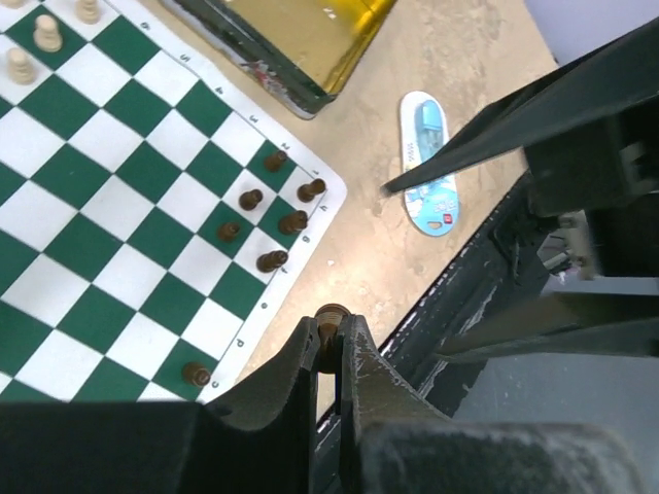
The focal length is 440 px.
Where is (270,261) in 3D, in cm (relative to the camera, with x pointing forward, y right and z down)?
(36.9, -4.8, 1.2)

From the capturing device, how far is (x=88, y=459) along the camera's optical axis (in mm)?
32

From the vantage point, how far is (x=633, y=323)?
150 millimetres

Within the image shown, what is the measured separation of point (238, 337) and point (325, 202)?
0.15 metres

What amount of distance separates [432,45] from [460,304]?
0.32 metres

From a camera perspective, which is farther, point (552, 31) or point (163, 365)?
point (552, 31)

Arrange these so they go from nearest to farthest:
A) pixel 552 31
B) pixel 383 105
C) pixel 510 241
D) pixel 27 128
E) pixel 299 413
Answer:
pixel 299 413, pixel 27 128, pixel 383 105, pixel 510 241, pixel 552 31

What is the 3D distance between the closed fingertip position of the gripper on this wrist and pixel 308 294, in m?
0.26

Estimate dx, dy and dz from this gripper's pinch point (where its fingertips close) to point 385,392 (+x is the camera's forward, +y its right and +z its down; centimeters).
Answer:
(-6.2, 0.8, 0.2)

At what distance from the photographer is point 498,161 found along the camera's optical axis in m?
0.57

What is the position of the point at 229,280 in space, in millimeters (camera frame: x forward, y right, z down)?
(376, -83, 28)

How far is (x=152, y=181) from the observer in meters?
0.36

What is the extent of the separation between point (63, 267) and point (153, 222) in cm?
6.8

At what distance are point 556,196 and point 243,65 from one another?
310mm

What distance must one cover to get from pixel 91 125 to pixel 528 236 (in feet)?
1.63

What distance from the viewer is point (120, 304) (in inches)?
13.18

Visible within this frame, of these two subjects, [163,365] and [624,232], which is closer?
[624,232]

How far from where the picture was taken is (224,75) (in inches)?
15.85

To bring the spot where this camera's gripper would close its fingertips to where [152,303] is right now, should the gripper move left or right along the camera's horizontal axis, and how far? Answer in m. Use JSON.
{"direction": "left", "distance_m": 0.137}

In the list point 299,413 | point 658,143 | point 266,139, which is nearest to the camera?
point 299,413

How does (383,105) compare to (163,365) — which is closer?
(163,365)

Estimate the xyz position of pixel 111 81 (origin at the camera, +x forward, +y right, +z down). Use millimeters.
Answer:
(355, -168, -128)

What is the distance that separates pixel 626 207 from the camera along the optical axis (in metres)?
0.18

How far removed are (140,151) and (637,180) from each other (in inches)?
13.14

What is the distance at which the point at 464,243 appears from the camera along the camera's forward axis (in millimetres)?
519

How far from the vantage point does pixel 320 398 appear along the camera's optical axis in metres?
0.10

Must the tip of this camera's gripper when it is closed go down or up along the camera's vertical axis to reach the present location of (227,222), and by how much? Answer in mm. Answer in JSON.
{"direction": "up", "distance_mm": 46}
